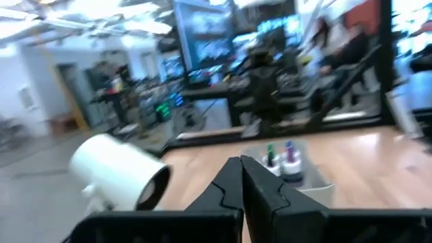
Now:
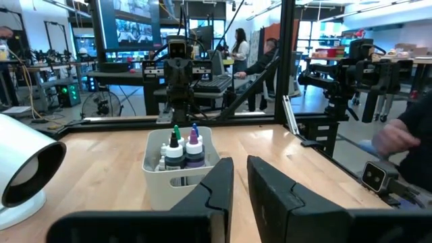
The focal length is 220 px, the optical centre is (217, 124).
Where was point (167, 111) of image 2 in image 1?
[252, 122]
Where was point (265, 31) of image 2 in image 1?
[348, 15]
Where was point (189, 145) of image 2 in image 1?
[286, 164]
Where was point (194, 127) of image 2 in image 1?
[291, 144]
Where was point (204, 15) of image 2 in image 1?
[276, 14]
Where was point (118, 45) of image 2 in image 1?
[199, 64]
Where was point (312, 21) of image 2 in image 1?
out of view
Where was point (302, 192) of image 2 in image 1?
on the gripper
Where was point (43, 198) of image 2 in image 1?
hidden
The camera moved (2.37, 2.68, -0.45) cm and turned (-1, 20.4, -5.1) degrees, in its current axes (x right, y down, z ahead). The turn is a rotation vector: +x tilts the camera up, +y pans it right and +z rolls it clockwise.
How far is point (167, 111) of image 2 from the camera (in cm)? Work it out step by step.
Same point in image 1: (252, 122)
Lens distortion: small
With the camera's turn undone = (252, 122) rotated by (1, -20.4, 5.1) degrees = (173, 118)
Disparity in y = 118 - 111 = 7 px, too small to triangulate
Depth ~ 88.6 cm
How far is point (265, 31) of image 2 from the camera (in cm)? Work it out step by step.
Same point in image 1: (348, 15)
Lens distortion: small
With the camera's turn undone = (348, 15) rotated by (1, -20.4, 5.1) degrees = (266, 32)
Disparity in x = 266 - 265 = 1 px, too small to triangulate
Depth ~ 419.4 cm
